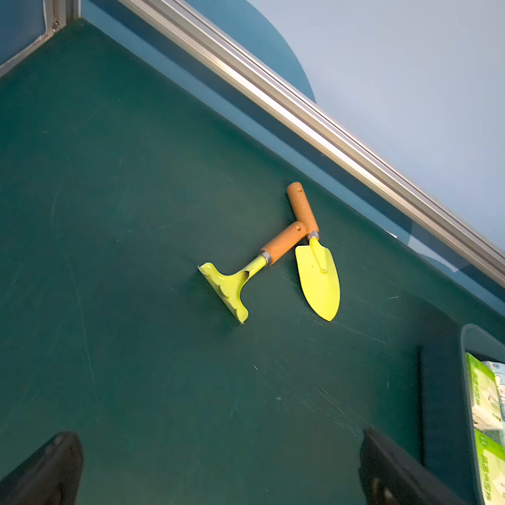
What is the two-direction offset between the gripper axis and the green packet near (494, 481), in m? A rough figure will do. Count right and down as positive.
(0.29, 0.24)

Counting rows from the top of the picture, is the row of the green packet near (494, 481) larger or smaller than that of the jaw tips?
Larger.

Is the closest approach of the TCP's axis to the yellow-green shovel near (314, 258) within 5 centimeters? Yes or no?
No.

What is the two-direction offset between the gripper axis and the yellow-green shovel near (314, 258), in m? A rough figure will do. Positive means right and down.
(0.12, 0.07)

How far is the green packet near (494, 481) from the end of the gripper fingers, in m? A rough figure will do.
0.39

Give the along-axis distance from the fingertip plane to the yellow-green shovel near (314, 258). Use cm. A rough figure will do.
26

